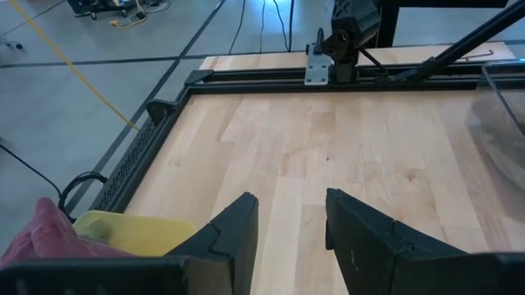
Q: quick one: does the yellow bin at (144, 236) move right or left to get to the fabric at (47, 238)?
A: Left.
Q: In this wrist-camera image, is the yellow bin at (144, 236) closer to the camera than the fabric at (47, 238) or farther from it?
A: Farther.
